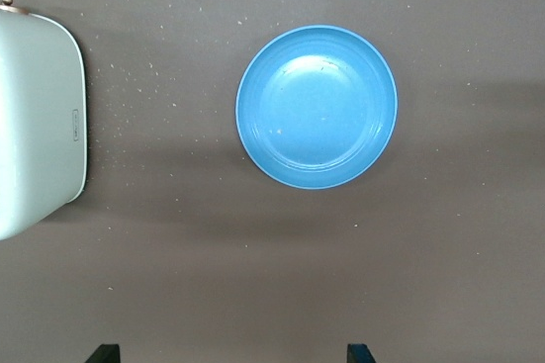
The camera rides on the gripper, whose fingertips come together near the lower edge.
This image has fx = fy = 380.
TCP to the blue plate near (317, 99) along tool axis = 33.6 cm
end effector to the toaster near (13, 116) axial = 19.1 cm
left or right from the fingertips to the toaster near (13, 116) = left
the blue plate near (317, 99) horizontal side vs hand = right
